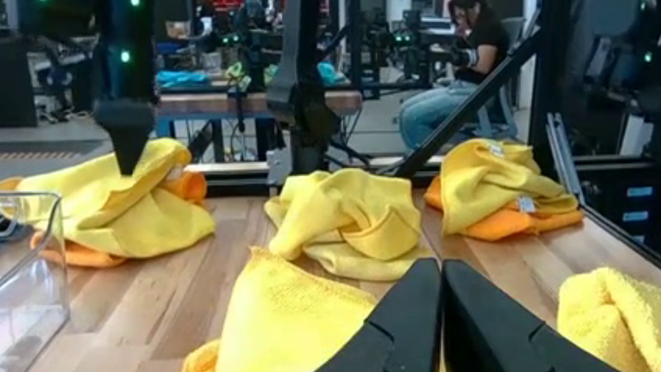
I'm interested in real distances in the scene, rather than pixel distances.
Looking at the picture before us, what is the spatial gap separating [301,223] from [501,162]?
277 millimetres

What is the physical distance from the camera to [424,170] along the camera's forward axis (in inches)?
31.24

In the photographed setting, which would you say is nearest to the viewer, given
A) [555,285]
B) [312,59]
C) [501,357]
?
[501,357]

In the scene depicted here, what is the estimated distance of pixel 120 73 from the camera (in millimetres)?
544

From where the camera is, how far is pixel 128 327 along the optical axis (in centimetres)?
45.5

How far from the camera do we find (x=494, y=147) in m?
0.659

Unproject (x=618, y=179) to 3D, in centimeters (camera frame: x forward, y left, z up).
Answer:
(77.6, -47.4, 1.1)

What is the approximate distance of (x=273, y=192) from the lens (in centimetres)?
76.0

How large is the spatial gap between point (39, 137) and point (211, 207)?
15.429ft

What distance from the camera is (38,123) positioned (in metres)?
5.075

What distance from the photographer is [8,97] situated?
491.8 centimetres

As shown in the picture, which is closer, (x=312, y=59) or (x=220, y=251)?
(x=220, y=251)

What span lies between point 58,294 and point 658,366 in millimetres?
493

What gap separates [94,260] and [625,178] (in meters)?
0.771

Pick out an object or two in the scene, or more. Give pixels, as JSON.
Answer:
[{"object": "person", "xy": [463, 28]}]

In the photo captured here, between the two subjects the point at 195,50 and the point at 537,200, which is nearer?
the point at 537,200

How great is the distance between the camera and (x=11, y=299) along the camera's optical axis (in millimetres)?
410

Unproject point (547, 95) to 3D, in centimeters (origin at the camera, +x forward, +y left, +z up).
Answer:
(74.6, -33.6, 14.0)
